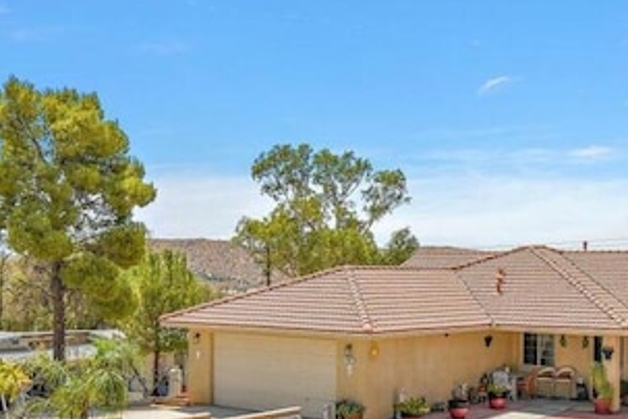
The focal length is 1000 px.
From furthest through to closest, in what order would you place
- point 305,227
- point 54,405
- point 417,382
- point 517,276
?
point 305,227, point 517,276, point 417,382, point 54,405

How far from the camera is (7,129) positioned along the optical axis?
3308cm

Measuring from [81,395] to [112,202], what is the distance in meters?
11.0

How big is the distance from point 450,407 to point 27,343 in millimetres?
15294

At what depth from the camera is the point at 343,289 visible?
28971 millimetres

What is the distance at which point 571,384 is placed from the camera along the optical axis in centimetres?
3003

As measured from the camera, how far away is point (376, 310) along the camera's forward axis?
2748 cm

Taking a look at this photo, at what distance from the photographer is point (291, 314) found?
28.0 m

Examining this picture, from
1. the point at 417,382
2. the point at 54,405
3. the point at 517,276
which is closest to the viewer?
the point at 54,405

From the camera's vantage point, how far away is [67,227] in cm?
3359

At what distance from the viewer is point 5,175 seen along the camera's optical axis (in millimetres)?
32782

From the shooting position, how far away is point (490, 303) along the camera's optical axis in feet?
104

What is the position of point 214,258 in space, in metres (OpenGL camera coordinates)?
(-7.64, -3.85, -78.83)

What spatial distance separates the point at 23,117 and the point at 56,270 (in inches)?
196

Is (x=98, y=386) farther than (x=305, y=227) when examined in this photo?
No

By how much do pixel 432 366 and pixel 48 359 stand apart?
10.4 m

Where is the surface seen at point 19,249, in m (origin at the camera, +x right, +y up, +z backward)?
(-9.16, -1.32, -32.59)

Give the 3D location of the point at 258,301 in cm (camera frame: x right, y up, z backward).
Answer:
(-164, -275, -2981)

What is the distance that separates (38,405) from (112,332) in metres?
16.9

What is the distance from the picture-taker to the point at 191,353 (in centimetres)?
2980

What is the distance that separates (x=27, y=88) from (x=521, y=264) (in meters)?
17.1

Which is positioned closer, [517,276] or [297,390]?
[297,390]

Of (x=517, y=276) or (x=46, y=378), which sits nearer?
(x=46, y=378)
